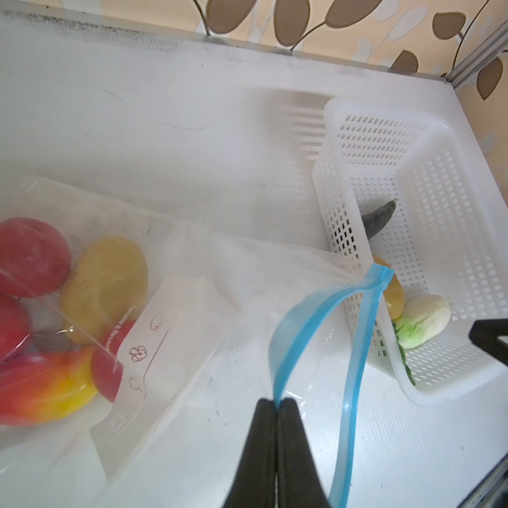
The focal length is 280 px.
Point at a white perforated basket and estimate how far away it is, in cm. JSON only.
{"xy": [456, 220], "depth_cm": 45.4}
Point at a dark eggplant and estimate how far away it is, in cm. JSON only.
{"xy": [380, 217], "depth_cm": 42.3}
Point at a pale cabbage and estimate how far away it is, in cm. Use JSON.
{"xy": [423, 321], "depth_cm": 37.6}
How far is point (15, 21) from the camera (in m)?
0.326
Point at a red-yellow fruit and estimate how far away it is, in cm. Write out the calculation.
Position in the image: (43, 392)
Edge pixels: (32, 363), (46, 422)
Span in pixels = √((46 − 32)² + (422 − 363)²) = 61 px
Real span ≈ 4.4 cm
Distance from the camera = focal length × real span ÷ span in pixels = 280 × 4.4 ÷ 61 = 20.2 cm
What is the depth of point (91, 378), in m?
0.220
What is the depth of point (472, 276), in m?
0.438
